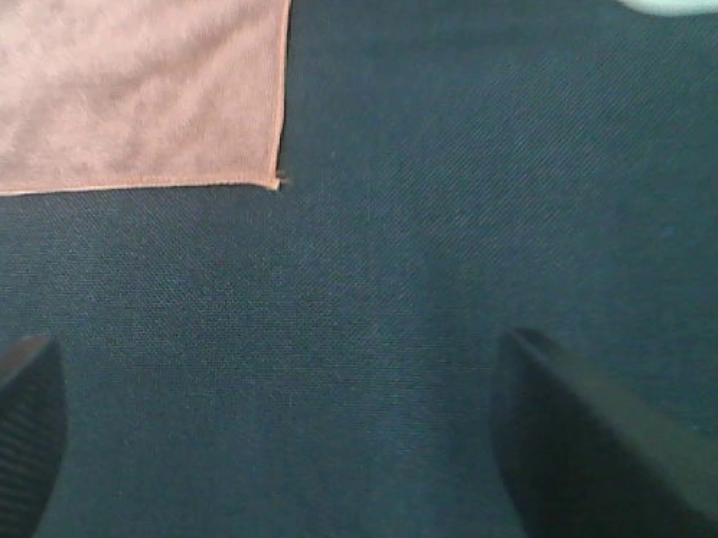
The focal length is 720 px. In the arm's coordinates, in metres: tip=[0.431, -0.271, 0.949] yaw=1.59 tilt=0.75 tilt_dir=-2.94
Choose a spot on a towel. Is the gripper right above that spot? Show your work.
Towel: at (23, 35)
Going straight down, the gripper lands at: (341, 443)
Error right in the picture ≈ -0.174 m
Error up in the picture ≈ 0.223 m
Picture right, in the arm's axes = (cos(yaw), sin(yaw)) = (cos(1.59), sin(1.59)) = (-0.019, 1.000)
Picture up, in the arm's axes = (-sin(yaw), cos(yaw)) = (-1.000, -0.019)
Move = error right · picture right + error up · picture up = -0.174 · (-0.019, 1.000) + 0.223 · (-1.000, -0.019) = (-0.220, -0.178) m
New position = tip + move = (0.431, -0.271) + (-0.220, -0.178) = (0.211, -0.449) m
Length of the move = √((-0.220)² + (-0.178)²) = 0.283 m
Lined up (within 0.02 m)? 0.283 ≥ 0.02, so no
